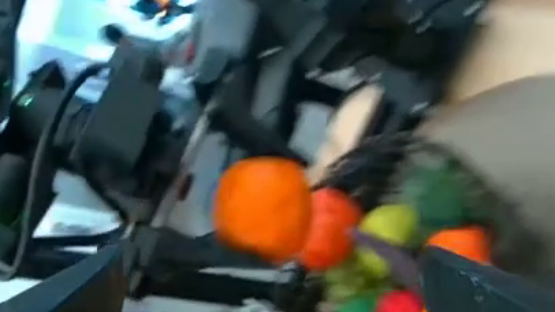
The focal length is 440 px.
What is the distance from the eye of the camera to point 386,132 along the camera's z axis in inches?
22.07

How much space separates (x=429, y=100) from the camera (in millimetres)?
495

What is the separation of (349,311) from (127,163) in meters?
0.24

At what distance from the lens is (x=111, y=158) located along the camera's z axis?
244mm

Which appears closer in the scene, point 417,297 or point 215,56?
point 215,56

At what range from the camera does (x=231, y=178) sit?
29.1cm

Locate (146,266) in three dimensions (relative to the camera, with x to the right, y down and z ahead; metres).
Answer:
(-0.077, 0.065, 0.251)

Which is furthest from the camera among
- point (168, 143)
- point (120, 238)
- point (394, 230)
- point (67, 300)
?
point (394, 230)

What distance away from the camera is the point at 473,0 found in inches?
18.47

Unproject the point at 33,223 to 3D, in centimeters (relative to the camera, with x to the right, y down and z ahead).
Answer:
(-15.7, 4.3, 26.8)

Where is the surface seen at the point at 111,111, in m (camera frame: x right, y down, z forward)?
(-0.092, -0.024, 0.237)

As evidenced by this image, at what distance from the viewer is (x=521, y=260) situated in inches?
11.82

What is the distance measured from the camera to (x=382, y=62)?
0.51 metres

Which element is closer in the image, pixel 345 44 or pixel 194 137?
pixel 194 137

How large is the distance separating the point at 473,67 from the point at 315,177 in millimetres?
312

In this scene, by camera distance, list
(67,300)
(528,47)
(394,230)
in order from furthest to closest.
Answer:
(528,47), (394,230), (67,300)

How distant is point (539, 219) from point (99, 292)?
0.38 m

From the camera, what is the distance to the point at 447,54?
0.49 metres

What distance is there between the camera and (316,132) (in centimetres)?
75.7

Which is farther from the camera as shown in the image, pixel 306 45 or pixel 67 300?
pixel 306 45

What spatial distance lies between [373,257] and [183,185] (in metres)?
0.21

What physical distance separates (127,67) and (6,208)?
0.12m

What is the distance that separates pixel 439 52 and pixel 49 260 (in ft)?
1.61
